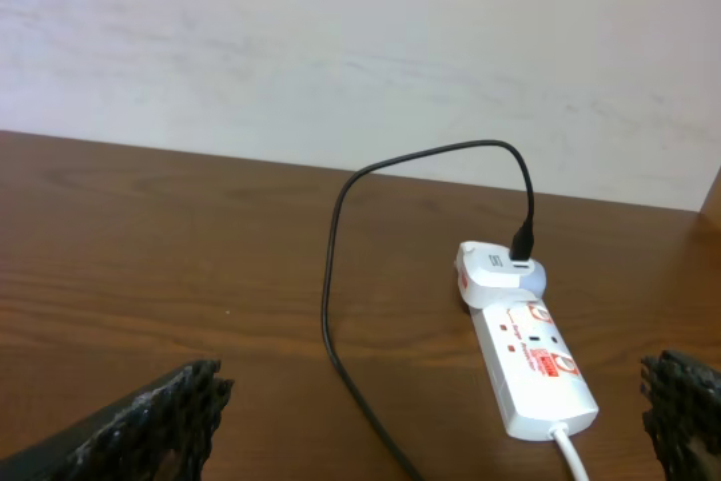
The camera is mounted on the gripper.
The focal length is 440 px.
If you had to nudge the white plug seen at (484, 273) out of the gripper's reach, which direction, left or right, in the camera frame would you nudge it?
1) left 2) right
2

To line the white plug seen at (484, 273) up vertically with the long thin black charger seen at (327, 267) in the picture, must the white plug seen at (484, 273) slide to the right?
1) no 2) yes
1

